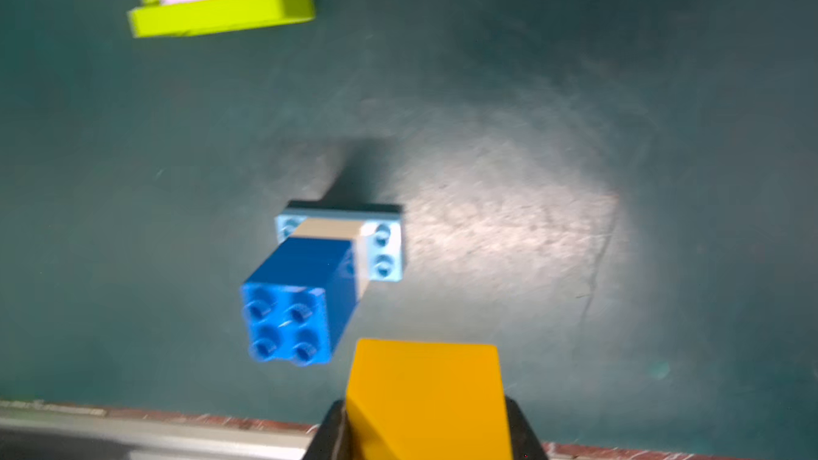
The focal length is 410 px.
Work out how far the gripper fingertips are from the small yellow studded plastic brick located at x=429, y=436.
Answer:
1.7 cm.
